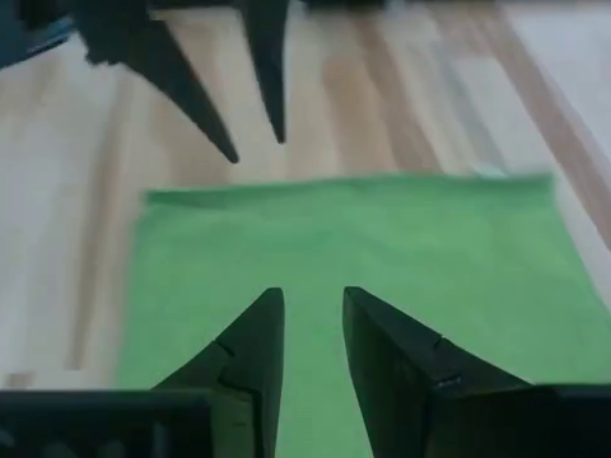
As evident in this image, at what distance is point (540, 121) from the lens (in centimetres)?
37.9

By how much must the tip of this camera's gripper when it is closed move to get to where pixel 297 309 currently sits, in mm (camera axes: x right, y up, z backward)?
(-7, -32, -154)

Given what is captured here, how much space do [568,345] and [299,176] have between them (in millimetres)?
209

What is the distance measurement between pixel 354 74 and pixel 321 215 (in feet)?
0.554

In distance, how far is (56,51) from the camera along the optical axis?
15.22 inches

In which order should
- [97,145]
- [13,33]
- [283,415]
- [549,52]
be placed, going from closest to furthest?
[13,33] → [283,415] → [97,145] → [549,52]

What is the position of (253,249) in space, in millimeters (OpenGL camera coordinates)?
(-36, -15, -285)

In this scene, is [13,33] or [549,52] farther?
[549,52]

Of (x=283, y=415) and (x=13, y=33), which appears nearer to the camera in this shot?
(x=13, y=33)

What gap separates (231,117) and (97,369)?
222mm

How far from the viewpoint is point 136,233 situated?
0.284m

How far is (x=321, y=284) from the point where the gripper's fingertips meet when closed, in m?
0.166

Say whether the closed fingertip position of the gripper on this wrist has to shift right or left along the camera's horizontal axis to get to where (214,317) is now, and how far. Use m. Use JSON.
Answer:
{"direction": "left", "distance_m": 0.059}

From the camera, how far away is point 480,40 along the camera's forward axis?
1.450 ft

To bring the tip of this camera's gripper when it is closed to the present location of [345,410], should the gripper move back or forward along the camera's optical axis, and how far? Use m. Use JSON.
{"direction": "forward", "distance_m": 0.124}

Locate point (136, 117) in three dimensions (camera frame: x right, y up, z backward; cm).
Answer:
(-14.6, 9.6, -34.7)

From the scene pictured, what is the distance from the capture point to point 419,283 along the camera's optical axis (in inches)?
11.09

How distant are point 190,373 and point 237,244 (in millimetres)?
228

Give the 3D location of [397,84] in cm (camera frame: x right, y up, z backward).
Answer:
(8.5, 13.5, -39.4)

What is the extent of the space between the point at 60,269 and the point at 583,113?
0.451 m

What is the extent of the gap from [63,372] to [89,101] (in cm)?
23.9

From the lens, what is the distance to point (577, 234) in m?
0.315

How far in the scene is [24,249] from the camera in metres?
0.269

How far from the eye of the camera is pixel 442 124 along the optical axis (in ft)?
1.209

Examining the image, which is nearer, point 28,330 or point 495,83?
point 28,330

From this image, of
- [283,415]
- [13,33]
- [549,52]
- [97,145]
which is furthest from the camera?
[549,52]

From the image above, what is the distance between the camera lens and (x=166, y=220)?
0.956ft
